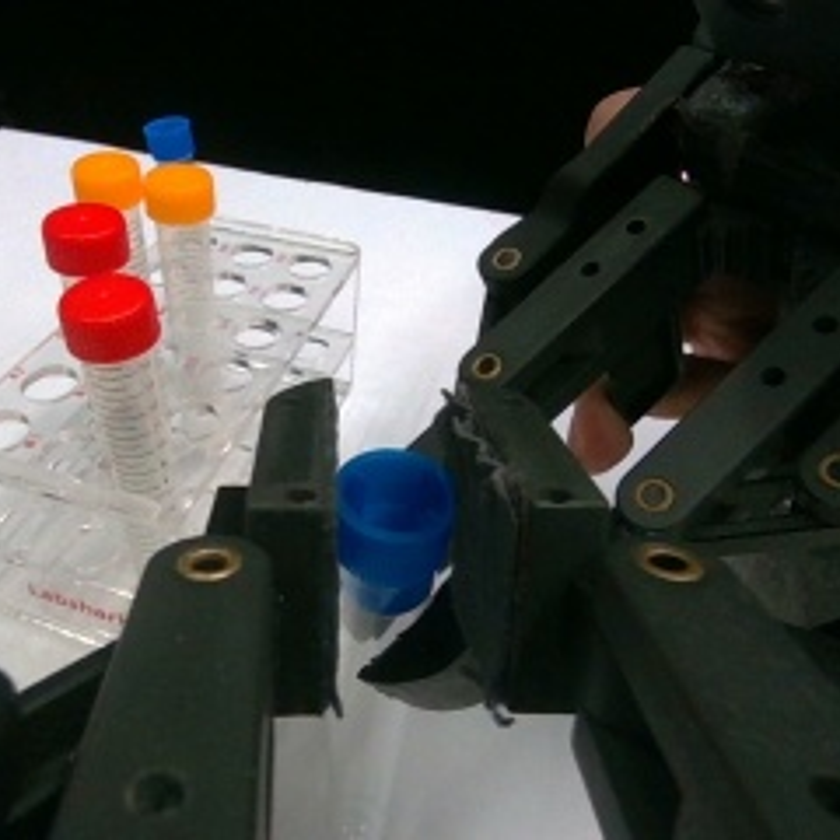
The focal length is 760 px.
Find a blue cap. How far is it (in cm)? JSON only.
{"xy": [397, 498], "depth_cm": 10.3}
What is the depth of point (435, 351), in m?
0.365
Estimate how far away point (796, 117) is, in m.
0.118
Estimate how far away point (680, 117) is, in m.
0.130
